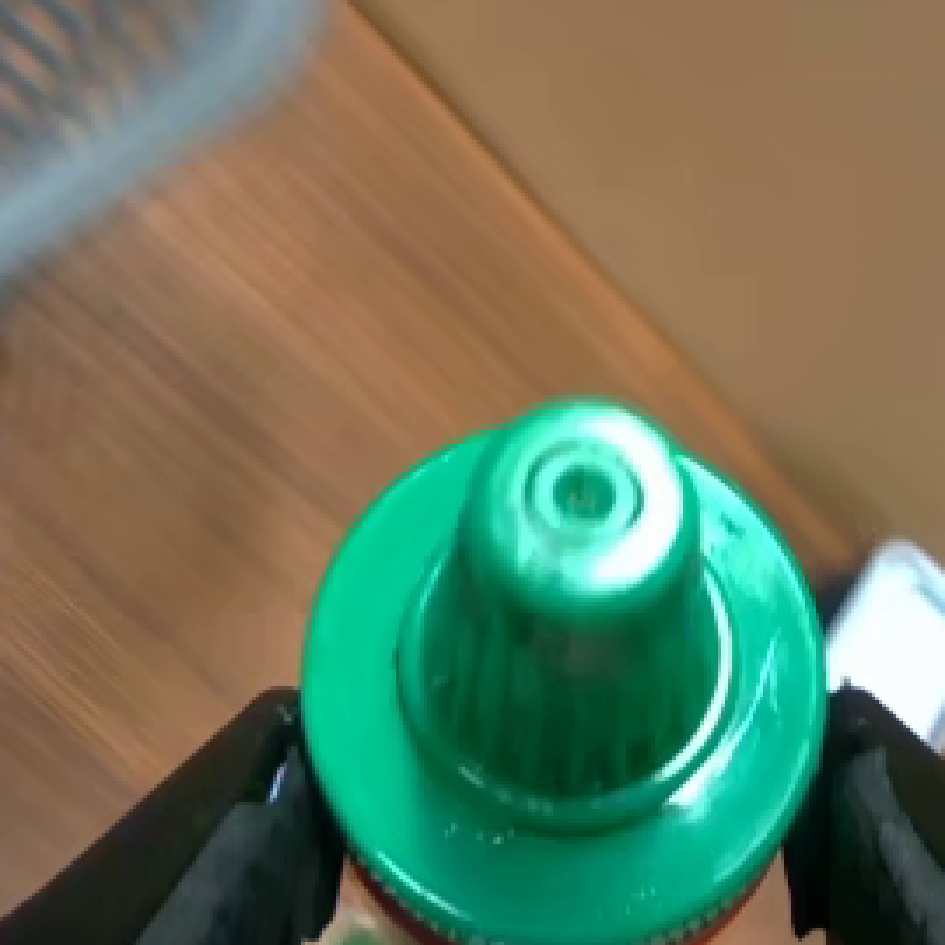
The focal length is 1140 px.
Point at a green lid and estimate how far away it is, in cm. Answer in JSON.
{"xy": [565, 677], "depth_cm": 7.7}
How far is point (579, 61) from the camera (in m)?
0.615
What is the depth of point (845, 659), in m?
0.611
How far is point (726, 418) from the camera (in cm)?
71.8
